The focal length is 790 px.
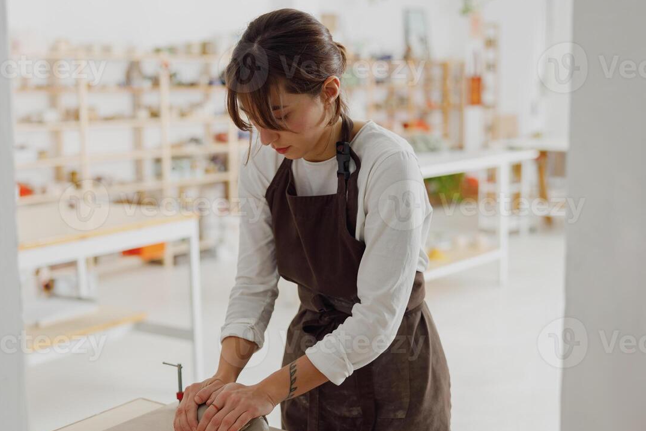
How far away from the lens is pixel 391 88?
9.61 meters

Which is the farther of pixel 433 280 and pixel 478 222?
pixel 478 222

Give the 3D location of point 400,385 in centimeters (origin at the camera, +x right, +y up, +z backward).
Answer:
(16, -35, -165)

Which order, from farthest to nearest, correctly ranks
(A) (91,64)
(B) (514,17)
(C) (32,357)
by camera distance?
1. (B) (514,17)
2. (A) (91,64)
3. (C) (32,357)

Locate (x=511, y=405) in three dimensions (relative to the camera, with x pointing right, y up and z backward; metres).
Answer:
(0.89, -0.89, -3.73)

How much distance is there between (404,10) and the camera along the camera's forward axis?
390 inches

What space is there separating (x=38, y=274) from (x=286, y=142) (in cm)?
485

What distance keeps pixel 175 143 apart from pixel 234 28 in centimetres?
140

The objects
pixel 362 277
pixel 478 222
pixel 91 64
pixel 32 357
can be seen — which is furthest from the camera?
pixel 478 222

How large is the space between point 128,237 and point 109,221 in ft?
0.52

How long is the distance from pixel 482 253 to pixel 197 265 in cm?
277

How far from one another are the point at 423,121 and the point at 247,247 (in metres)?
8.68

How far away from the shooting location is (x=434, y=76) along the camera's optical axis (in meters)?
10.4

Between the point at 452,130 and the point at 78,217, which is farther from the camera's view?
the point at 452,130

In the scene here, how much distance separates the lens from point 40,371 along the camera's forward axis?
165 inches

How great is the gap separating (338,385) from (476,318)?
367 centimetres

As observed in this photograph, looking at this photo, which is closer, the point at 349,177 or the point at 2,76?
the point at 2,76

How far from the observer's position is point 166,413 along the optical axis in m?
1.62

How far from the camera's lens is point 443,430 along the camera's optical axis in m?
1.73

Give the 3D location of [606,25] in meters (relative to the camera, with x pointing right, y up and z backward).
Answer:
(0.61, 0.41, -1.73)

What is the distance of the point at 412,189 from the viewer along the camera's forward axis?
1449 mm

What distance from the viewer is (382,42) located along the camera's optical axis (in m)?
9.72

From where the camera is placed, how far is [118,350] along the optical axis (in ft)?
14.7
